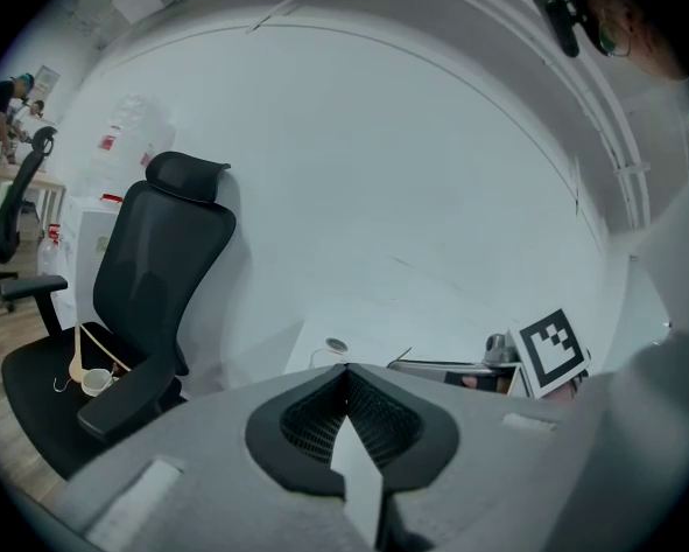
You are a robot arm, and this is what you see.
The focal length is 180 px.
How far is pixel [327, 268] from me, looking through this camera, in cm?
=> 59
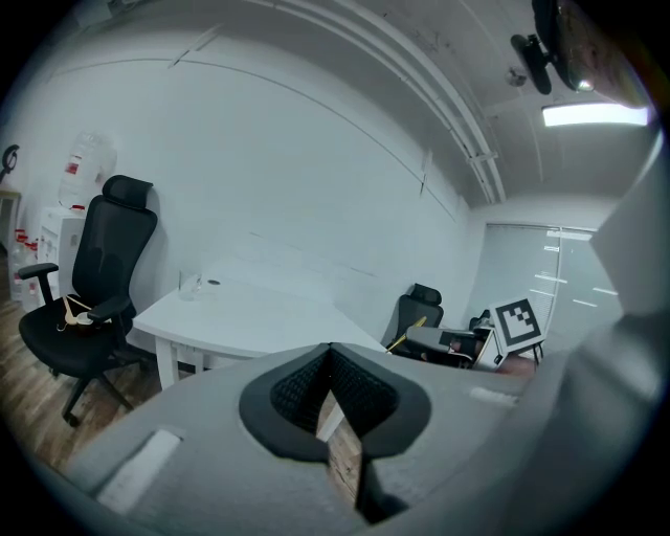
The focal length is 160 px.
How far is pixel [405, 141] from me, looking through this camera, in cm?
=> 125
